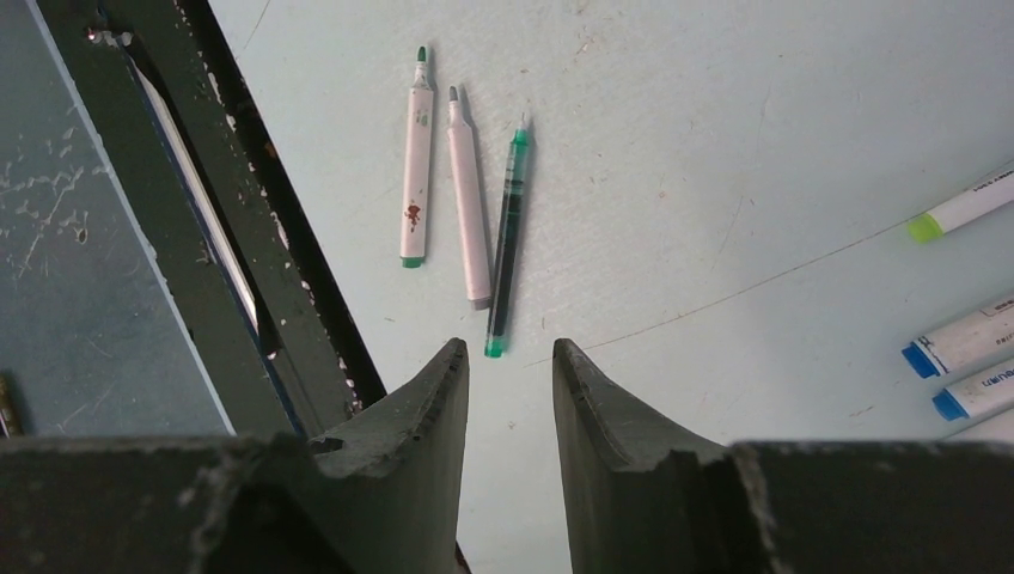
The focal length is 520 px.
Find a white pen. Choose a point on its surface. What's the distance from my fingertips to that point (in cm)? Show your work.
Where the fingertips would meet: at (508, 349), depth ~ 14.9 cm
White pen: at (459, 132), depth ~ 25.4 cm
Ahead = object depth - fingertip depth = 25.4 - 14.9 = 10.5 cm
Right of the fingertips ~ -2.5 cm
Down from the fingertips ~ -9.5 cm
Straight-line distance = sqrt(ahead**2 + right**2 + down**2) = sqrt(10.5**2 + (-2.5)**2 + (-9.5)**2) = 14.4 cm
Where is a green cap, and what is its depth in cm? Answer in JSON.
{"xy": [923, 227], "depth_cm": 19.0}
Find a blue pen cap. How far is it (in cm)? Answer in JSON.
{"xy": [914, 353], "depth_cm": 19.7}
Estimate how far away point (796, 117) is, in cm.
20.5
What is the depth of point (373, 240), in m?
0.30
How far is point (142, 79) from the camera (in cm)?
34.1
